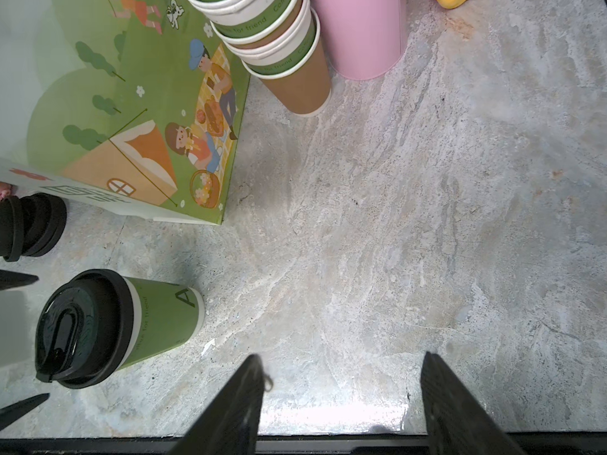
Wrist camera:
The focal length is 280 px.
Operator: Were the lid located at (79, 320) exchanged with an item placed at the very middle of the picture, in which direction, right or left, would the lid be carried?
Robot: right
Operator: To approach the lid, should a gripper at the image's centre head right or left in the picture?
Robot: left
